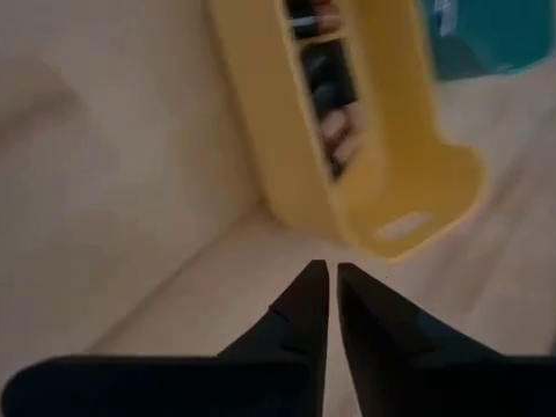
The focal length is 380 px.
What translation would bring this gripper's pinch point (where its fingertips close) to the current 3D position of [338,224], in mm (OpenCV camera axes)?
(8, -14, 35)

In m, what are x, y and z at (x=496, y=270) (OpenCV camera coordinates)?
(0.183, 0.052, 0.303)

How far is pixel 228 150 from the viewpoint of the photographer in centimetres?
17.2

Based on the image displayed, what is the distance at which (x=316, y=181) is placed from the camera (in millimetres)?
144

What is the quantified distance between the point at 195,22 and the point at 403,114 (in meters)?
0.11

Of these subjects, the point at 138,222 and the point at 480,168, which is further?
the point at 480,168

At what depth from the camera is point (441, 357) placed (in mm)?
54

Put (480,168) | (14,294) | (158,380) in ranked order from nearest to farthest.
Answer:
(158,380) < (14,294) < (480,168)

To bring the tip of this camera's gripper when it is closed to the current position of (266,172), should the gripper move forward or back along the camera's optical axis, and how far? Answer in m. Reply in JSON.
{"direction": "forward", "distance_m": 0.063}

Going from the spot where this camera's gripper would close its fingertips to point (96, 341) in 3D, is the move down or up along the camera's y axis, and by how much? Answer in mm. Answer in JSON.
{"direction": "down", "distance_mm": 30}

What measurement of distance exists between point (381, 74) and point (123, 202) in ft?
0.47

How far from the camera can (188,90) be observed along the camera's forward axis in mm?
162

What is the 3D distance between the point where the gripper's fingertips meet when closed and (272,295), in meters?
0.08

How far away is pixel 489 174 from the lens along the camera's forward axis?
0.29 meters

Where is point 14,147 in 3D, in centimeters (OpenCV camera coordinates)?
(-8.9, -2.1, 13.0)

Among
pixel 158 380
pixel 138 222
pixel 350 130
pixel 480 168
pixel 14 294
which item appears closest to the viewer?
pixel 158 380

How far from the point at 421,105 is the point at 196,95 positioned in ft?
0.36

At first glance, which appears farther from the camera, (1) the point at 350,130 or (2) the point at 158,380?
(1) the point at 350,130

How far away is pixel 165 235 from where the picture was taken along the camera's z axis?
157 mm

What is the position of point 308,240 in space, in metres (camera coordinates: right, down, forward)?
(0.016, 0.017, 0.197)

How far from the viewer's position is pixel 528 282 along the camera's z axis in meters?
0.34

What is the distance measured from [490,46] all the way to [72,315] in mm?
272

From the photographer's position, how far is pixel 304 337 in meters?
0.06

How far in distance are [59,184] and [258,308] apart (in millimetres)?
100

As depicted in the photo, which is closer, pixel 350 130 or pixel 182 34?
pixel 182 34

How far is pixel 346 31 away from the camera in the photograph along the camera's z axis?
19.6 centimetres
